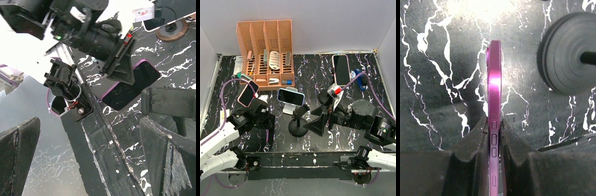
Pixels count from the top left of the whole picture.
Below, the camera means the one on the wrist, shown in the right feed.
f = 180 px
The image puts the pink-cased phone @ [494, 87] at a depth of 0.10 m.
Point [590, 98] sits 0.28 m from the camera.
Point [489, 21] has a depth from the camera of 0.21 m.
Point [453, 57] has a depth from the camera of 0.21 m.
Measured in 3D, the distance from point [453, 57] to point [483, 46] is 0.04 m.
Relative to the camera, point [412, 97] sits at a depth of 0.21 m.
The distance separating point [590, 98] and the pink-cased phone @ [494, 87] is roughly 0.23 m.
